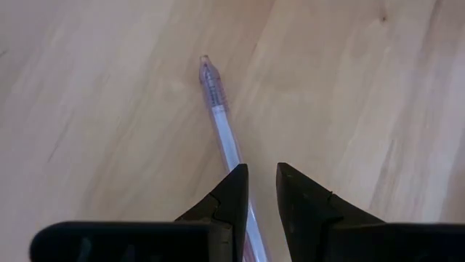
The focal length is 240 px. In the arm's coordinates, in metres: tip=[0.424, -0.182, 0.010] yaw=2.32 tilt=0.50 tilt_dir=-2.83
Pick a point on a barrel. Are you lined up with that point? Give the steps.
Barrel: at (236, 156)
Spot straight below the gripper: (251, 173)
Offset right in the picture ≈ -0.008 m
Offset up in the picture ≈ 0.009 m
Picture right, in the arm's axes = (cos(yaw), sin(yaw)) = (cos(2.32), sin(2.32)) = (-0.681, 0.732)
Picture up, in the arm's axes = (-sin(yaw), cos(yaw)) = (-0.732, -0.681)
Move = offset right × picture right + offset up × picture up = -0.008 × (-0.681, 0.732) + 0.009 × (-0.732, -0.681) = (-0.001, -0.012) m
New position = tip + move = (0.424, -0.182) + (-0.001, -0.012) = (0.423, -0.194) m
Length of the move = √((-0.001)² + (-0.012)²) = 0.012 m
Lined up (within 0.02 m)? 0.012 < 0.02, so yes
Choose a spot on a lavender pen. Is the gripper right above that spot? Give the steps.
Lavender pen: at (218, 109)
Spot straight below the gripper: (251, 173)
Offset right in the picture ≈ -0.017 m
Offset up in the picture ≈ 0.031 m
Picture right, in the arm's axes = (cos(yaw), sin(yaw)) = (cos(2.32), sin(2.32)) = (-0.681, 0.732)
Picture up, in the arm's axes = (-sin(yaw), cos(yaw)) = (-0.732, -0.681)
Move = offset right × picture right + offset up × picture up = -0.017 × (-0.681, 0.732) + 0.031 × (-0.732, -0.681) = (-0.011, -0.034) m
New position = tip + move = (0.424, -0.182) + (-0.011, -0.034) = (0.413, -0.216) m
Length of the move = √((-0.011)² + (-0.034)²) = 0.036 m
Lined up (within 0.02 m)? 0.036 ≥ 0.02, so no
